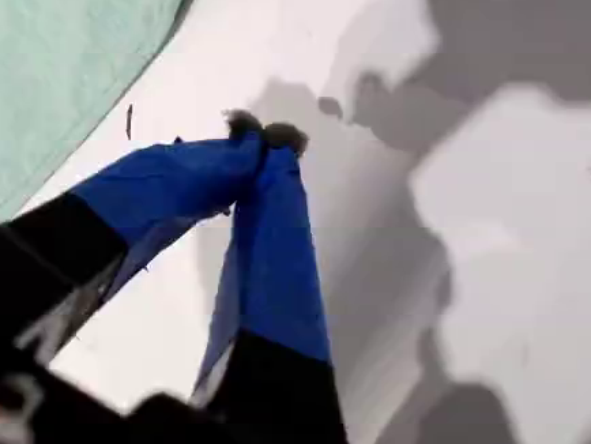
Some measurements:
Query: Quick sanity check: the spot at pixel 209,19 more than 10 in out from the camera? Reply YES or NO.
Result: NO
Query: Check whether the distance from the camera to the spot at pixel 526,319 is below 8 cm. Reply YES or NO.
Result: NO
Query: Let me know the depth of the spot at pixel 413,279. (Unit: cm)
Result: That's 16.9 cm.
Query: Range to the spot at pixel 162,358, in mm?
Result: 215 mm, roughly.
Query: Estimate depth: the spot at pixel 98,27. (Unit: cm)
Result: It's roughly 20.9 cm from the lens.
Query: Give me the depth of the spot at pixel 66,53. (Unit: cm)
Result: Roughly 21.7 cm.
